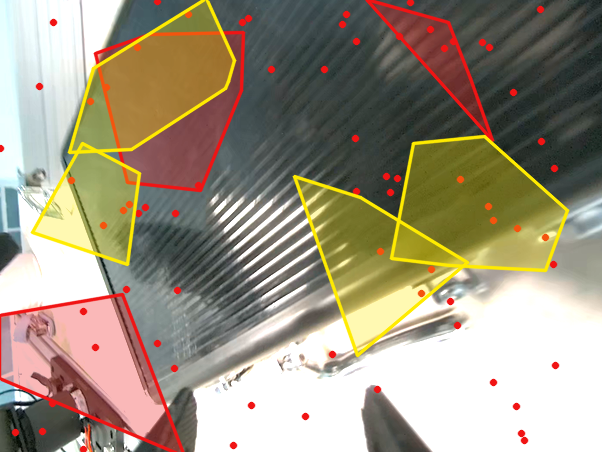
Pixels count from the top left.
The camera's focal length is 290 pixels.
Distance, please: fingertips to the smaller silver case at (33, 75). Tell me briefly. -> The smaller silver case at (33, 75) lies roughly 0.360m from the fingertips.
